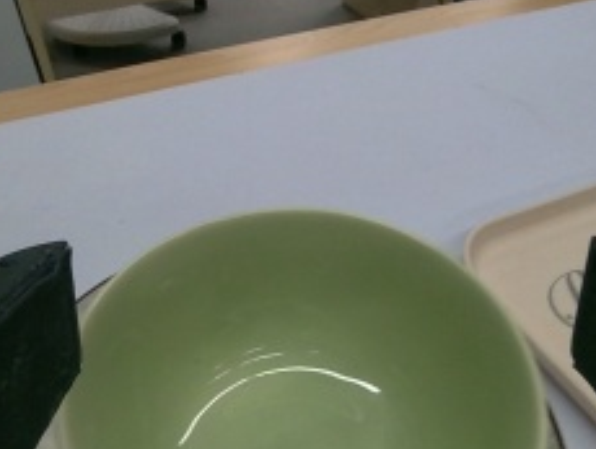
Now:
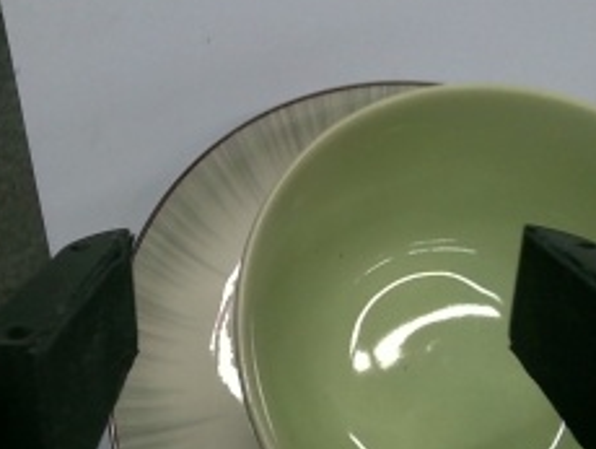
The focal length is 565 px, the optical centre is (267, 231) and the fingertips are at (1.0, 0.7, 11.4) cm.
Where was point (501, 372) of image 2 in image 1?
out of view
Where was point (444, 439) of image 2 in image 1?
out of view
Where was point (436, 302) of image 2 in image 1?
[282, 396]
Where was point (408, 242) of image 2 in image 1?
[254, 347]
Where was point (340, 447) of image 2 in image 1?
out of view
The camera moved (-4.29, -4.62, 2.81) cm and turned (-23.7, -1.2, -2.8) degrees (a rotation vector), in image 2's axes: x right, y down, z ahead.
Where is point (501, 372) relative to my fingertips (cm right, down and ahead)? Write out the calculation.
Same point in image 1: out of view, so can't triangulate
Depth by eye: about 16.5 cm
Right of the camera = (x - centre x) * depth / focal length = (501 - 267) * 16.5 / 565 = 6.8 cm
Down from the camera = (y - centre y) * depth / focal length = (372 - 231) * 16.5 / 565 = 4.1 cm
From the fingertips = (right, down, depth) - fingertips = (6.8, 4.1, 16.5) - (1.0, 0.7, 11.4) = (5.8, 3.4, 5.1) cm
Between the fingers? no
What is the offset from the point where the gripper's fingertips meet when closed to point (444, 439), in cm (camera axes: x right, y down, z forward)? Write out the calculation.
Same point in image 1: out of view, so can't triangulate
Depth by eye: about 15.8 cm
Right of the camera = (x - centre x) * depth / focal length = (444 - 267) * 15.8 / 565 = 4.9 cm
Down from the camera = (y - centre y) * depth / focal length = (439 - 231) * 15.8 / 565 = 5.8 cm
From the fingertips = (right, down, depth) - fingertips = (4.9, 5.8, 15.8) - (1.0, 0.7, 11.4) = (3.9, 5.1, 4.4) cm
Between the fingers? no
